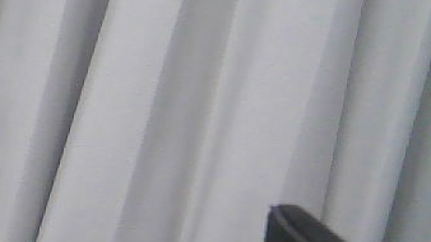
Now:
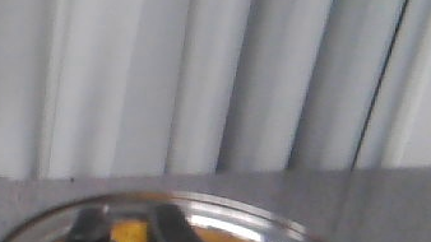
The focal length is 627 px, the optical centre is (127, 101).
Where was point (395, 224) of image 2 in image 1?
out of view
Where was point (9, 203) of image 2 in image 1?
out of view
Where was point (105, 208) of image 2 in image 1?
out of view
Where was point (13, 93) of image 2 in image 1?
out of view
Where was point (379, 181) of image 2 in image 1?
out of view
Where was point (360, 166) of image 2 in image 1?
out of view
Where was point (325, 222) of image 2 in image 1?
out of view
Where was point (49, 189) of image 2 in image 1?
out of view
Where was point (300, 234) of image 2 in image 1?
out of view
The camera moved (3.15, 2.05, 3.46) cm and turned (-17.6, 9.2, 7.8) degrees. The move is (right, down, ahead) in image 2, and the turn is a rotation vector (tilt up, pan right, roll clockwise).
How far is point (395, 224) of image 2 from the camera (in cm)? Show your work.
Match in image 1: out of view, so can't triangulate
Estimated depth ≈ 75.0 cm
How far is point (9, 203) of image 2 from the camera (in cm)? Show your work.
Match in image 1: out of view, so can't triangulate
Estimated depth ≈ 66.4 cm
